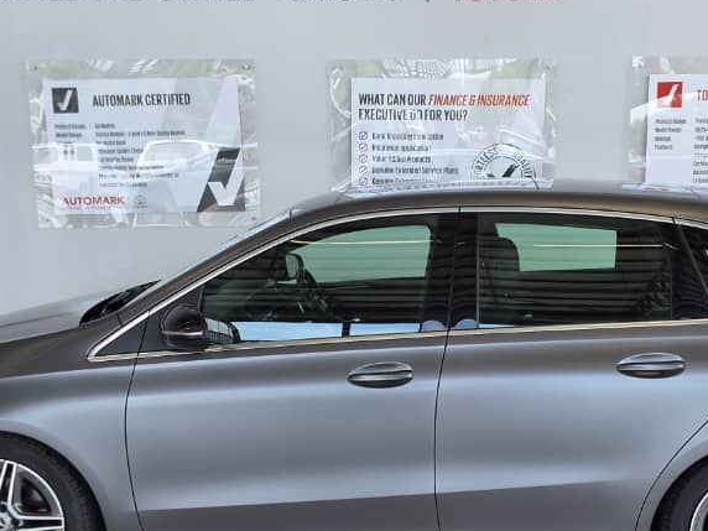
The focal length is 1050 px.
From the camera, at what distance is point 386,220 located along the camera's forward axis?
159 inches

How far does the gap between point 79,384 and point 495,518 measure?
163 cm

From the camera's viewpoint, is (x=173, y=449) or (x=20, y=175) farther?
(x=20, y=175)

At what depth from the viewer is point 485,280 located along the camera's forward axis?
3.93 metres

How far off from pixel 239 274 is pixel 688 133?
385 cm

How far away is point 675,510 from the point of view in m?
3.78

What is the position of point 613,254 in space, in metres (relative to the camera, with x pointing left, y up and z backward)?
(-0.98, 0.04, -3.95)

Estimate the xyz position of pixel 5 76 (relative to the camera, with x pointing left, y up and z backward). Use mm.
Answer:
(2241, 1213, -6922)

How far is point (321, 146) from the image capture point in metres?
6.88

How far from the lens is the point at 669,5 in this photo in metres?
6.66

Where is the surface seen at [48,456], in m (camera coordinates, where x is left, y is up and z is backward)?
(1.16, -0.73, -3.99)

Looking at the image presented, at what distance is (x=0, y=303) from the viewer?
713 cm

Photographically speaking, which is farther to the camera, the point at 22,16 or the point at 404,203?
the point at 22,16

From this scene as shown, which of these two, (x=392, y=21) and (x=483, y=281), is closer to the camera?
(x=483, y=281)

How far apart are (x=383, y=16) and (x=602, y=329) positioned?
3.52 metres

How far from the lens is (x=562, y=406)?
3.74 meters

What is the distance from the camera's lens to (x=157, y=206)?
697 cm

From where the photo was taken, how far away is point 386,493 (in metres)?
3.82

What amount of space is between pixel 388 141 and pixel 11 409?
3.50 meters

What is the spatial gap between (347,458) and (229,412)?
0.47 m

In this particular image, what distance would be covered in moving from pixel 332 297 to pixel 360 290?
0.11m
